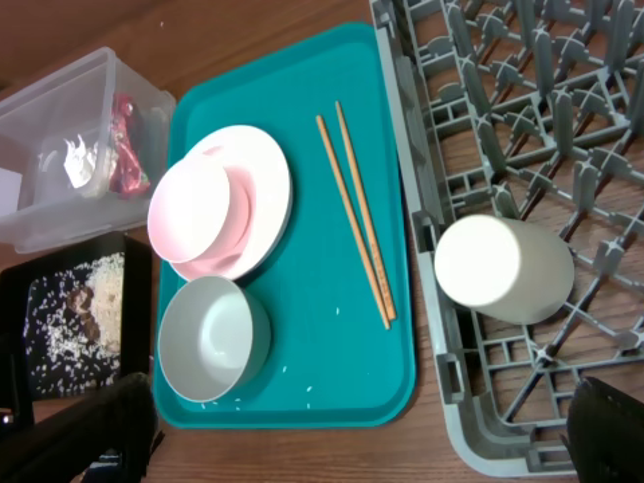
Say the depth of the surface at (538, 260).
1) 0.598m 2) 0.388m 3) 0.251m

3

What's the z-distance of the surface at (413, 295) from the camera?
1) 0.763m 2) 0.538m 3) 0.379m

3

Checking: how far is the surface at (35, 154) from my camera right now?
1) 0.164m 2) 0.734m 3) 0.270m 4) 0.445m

2

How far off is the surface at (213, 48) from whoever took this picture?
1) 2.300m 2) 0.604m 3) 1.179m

2

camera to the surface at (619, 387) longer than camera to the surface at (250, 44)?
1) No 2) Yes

1

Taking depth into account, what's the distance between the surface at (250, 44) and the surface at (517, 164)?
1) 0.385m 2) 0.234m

1

